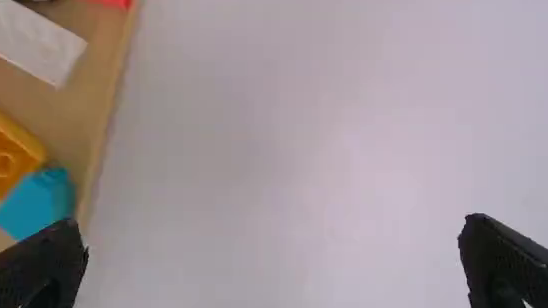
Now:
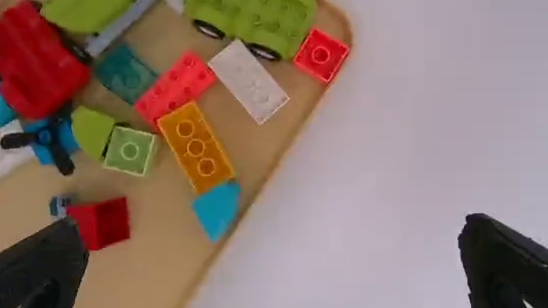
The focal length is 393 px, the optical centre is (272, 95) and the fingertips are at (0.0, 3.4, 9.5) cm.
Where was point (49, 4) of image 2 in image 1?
out of view
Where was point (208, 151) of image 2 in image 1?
out of view
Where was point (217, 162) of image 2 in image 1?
[14, 153]
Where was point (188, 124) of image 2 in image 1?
out of view
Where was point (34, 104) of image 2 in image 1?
out of view
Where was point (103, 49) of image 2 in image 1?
out of view
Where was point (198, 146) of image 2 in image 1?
out of view
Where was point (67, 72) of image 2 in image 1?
out of view
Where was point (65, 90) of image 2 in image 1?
out of view
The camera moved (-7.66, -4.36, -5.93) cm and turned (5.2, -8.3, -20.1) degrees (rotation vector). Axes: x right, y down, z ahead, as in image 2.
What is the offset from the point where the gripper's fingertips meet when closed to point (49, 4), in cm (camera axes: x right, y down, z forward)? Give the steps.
Same point in image 1: out of view, so can't triangulate
Estimated depth ≈ 26.6 cm
Right of the camera ≈ -15.3 cm
Down from the camera ≈ -6.3 cm
From the fingertips = (right, down, depth) - fingertips = (-15.3, -6.3, 26.6) - (0.0, 3.4, 9.5) = (-15.3, -9.7, 17.1) cm
Would the fingertips close on that exact spot? no
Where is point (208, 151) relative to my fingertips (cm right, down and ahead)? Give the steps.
Same point in image 1: out of view, so can't triangulate
Estimated depth ≈ 29.3 cm
Right of the camera = (x - centre x) × depth / focal length = (208 - 272) × 29.3 / 393 = -4.8 cm
Down from the camera = (y - centre y) × depth / focal length = (151 - 95) × 29.3 / 393 = 4.2 cm
From the fingertips = (right, down, depth) - fingertips = (-4.8, 4.2, 29.3) - (0.0, 3.4, 9.5) = (-4.8, 0.8, 19.8) cm
Would the fingertips close on that exact spot? no
